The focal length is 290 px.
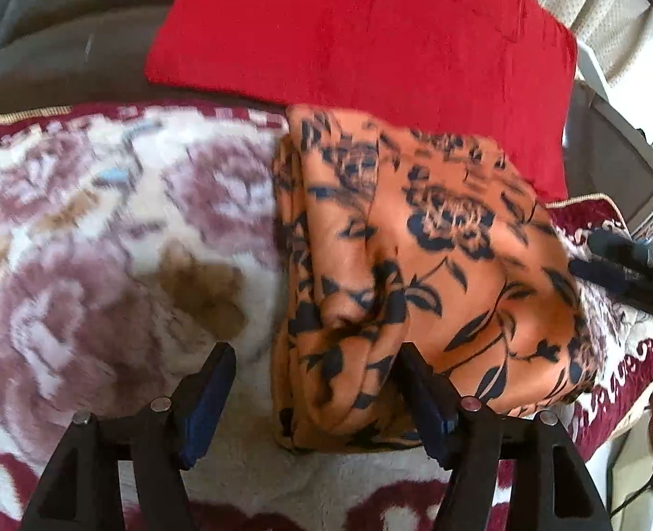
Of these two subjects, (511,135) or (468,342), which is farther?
(511,135)

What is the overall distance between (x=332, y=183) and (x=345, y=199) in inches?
0.53

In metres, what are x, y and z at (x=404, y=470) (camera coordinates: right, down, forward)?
(0.041, 0.104, 0.117)

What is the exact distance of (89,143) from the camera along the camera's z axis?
17.2cm

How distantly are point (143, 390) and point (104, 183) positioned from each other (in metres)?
0.15

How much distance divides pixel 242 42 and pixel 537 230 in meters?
0.38

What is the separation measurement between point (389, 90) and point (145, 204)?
350 millimetres

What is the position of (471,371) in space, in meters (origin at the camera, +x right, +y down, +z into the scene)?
(0.064, 0.046, 0.108)

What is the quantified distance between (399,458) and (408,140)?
0.23 metres

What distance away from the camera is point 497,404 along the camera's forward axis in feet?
0.35

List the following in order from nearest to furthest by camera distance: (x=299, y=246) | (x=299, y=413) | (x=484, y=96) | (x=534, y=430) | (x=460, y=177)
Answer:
1. (x=534, y=430)
2. (x=299, y=413)
3. (x=299, y=246)
4. (x=460, y=177)
5. (x=484, y=96)

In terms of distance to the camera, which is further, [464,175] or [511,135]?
[511,135]

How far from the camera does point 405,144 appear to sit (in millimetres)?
215

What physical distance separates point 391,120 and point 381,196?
274 mm

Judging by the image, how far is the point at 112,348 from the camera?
0.331ft

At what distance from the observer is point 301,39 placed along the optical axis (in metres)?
0.29

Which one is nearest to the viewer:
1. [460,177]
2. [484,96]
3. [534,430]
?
[534,430]

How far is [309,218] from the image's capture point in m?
0.14

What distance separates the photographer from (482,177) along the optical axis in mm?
216

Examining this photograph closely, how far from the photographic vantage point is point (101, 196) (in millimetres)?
144

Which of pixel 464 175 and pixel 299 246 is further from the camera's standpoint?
pixel 464 175

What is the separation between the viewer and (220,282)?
14.2 cm

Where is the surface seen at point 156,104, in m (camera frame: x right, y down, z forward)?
(-0.177, -0.172, 0.231)
